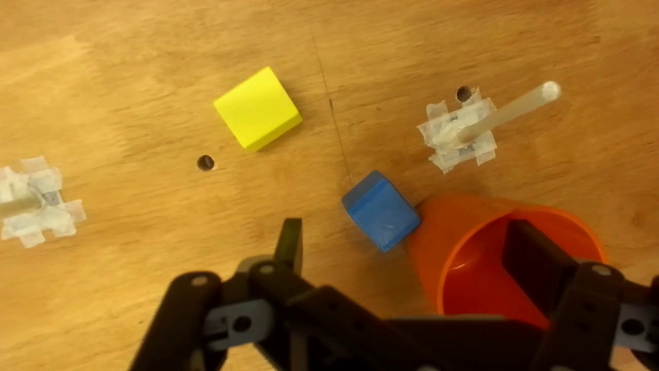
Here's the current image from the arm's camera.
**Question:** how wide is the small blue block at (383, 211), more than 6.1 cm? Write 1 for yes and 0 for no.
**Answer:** 0

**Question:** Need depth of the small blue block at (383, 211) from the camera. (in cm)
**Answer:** The camera is separated from the small blue block at (383, 211) by 20.5 cm.

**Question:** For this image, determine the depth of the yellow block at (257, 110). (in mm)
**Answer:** The depth of the yellow block at (257, 110) is 190 mm.

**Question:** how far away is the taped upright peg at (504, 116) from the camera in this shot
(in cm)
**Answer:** The range from the camera to the taped upright peg at (504, 116) is 16.7 cm.

